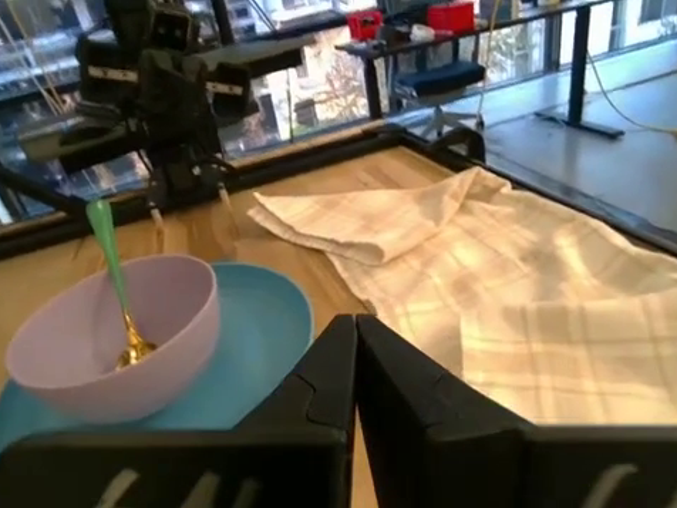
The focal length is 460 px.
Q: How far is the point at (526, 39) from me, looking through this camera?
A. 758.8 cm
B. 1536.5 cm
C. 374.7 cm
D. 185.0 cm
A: C
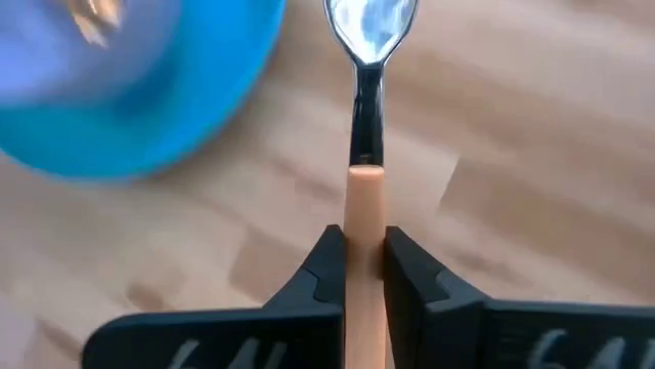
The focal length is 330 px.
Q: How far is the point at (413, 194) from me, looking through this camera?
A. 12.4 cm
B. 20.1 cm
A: B
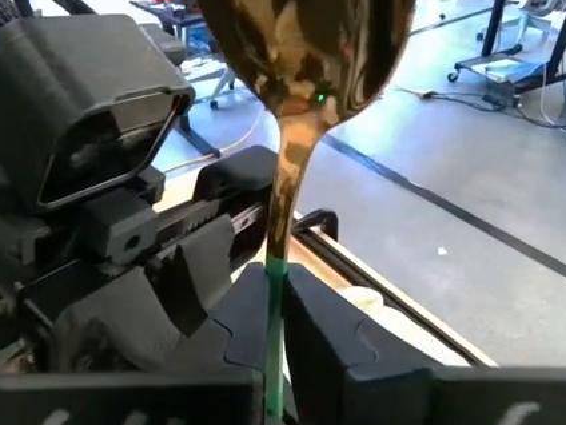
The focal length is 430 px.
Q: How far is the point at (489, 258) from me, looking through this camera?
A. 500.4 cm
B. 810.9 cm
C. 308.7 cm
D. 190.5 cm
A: D
